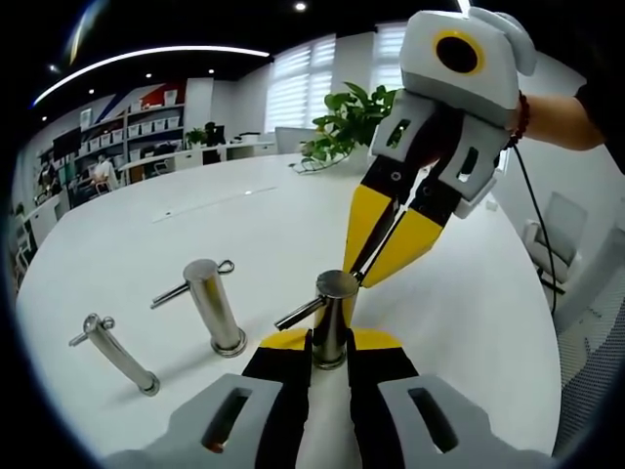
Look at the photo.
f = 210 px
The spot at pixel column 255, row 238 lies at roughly 9.9 inches from the camera.
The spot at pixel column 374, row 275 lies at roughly 3.9 inches from the camera.
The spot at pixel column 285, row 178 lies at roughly 22.4 inches from the camera.
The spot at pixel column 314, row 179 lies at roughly 22.7 inches from the camera.
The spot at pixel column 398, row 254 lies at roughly 3.7 inches from the camera.
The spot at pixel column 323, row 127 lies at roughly 26.4 inches from the camera.
